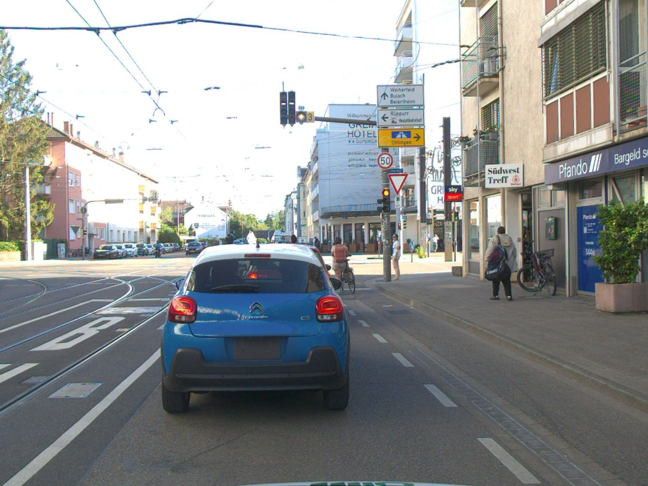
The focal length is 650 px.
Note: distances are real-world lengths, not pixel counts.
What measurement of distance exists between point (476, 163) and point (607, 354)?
41.4 ft

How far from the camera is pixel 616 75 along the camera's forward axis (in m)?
11.7

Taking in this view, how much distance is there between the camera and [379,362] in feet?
27.8

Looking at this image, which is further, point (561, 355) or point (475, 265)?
point (475, 265)

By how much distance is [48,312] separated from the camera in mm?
14294

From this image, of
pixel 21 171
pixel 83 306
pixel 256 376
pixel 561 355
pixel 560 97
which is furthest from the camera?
pixel 21 171

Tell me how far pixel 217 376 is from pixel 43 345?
5.42 m

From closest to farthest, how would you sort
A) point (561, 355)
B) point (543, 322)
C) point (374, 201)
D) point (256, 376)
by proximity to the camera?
point (256, 376) < point (561, 355) < point (543, 322) < point (374, 201)

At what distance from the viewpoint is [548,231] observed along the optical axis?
16.1 meters

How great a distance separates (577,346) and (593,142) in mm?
5425

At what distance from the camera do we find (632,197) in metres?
12.5

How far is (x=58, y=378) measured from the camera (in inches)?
297

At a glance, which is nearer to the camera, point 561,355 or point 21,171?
point 561,355

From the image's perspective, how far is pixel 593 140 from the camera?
1250cm

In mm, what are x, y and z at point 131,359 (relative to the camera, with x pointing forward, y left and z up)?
(8547, 2507, -1450)

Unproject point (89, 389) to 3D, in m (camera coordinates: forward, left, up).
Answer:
(6.86, 2.45, -1.45)

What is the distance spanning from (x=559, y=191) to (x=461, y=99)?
606 cm

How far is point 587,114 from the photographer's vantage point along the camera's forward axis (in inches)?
506

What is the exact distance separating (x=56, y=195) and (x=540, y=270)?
2464 inches

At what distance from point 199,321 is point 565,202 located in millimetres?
11937

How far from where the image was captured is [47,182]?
68589 mm

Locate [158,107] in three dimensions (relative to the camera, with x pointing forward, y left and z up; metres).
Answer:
(19.43, 4.90, 3.84)
